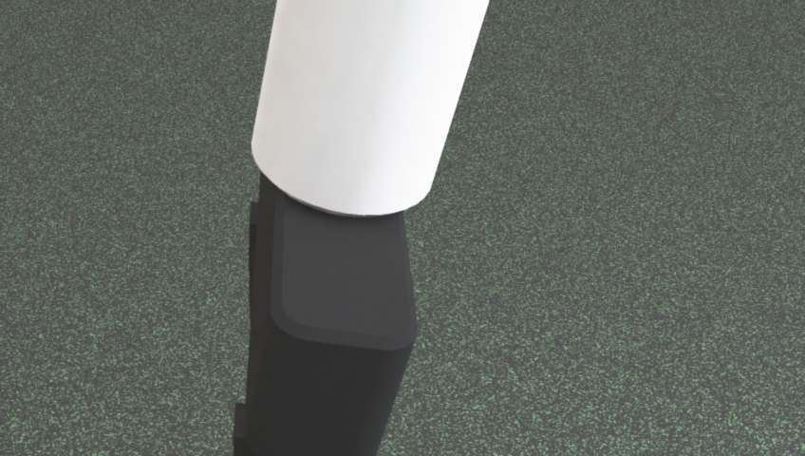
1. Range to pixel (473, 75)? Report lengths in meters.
2.147 m
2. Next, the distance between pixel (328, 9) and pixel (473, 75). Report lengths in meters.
1.976 m
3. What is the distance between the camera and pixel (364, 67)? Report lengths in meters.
0.201 m
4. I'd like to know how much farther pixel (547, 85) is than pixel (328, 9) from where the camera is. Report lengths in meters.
1.880 m
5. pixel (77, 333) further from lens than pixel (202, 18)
Nope
